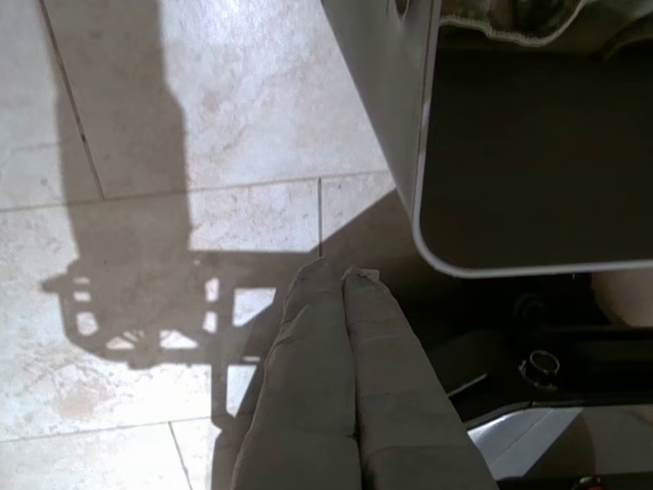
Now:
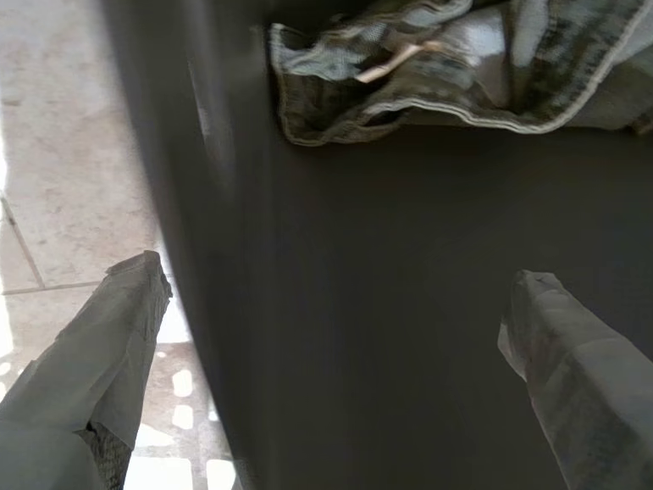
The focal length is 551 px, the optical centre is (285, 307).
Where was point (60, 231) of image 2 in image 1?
[122, 148]
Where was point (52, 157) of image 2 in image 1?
[122, 82]
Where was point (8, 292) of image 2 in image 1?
[72, 203]
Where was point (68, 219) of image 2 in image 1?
[129, 137]
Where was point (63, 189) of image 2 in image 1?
[127, 111]
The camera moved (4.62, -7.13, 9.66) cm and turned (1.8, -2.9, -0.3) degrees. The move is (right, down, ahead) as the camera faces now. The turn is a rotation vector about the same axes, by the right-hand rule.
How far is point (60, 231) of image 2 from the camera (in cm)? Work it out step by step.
In image 1: (122, 148)
Lens distortion: small
Without the rotation = (122, 148) rotated by (-1.8, 2.9, 0.3) degrees = (154, 168)
Parallax in x = 154 - 60 = 94 px
Pixels from centre = 154 - 285 = -131 px
Depth = (focal length * move right - pixels from centre * move ahead) / parallax = (551 * 4.62 - (-131) * 9.66) / 94 = (2545.62 - (-1265.46)) / 94 = 3811.08 / 94 = 40.5 cm
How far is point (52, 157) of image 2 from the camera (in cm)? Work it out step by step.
In image 1: (122, 82)
Lens distortion: small
Without the rotation = (122, 82) rotated by (-1.8, 2.9, 0.3) degrees = (155, 104)
Parallax in x = 155 - 52 = 103 px
Pixels from centre = 155 - 285 = -130 px
Depth = (focal length * move right - pixels from centre * move ahead) / parallax = (551 * 4.62 - (-130) * 9.66) / 103 = (2545.62 - (-1255.8)) / 103 = 3801.42 / 103 = 36.9 cm
